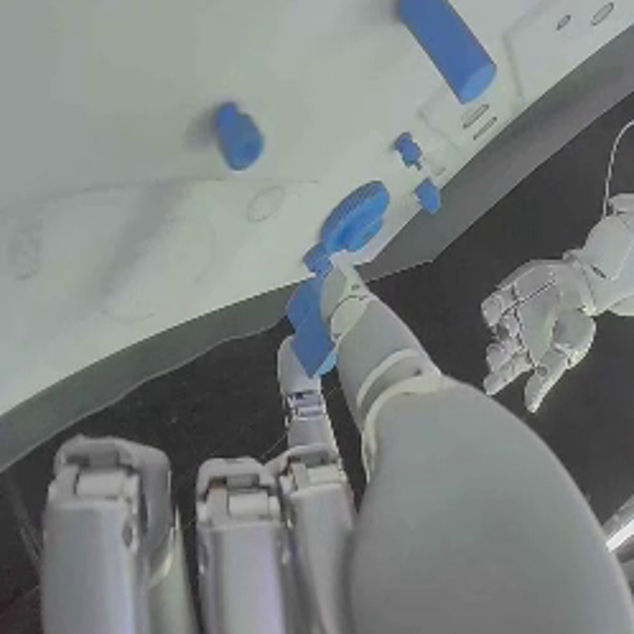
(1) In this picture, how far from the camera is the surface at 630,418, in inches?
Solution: 33.4 inches
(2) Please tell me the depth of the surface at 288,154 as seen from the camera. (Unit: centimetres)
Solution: 14.7 centimetres
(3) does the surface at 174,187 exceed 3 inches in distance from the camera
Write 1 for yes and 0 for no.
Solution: 1
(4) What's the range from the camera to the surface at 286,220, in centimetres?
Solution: 22.1 centimetres
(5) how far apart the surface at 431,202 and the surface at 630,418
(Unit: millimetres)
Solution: 1165 millimetres
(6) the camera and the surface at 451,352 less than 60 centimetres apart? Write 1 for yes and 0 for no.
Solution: 0
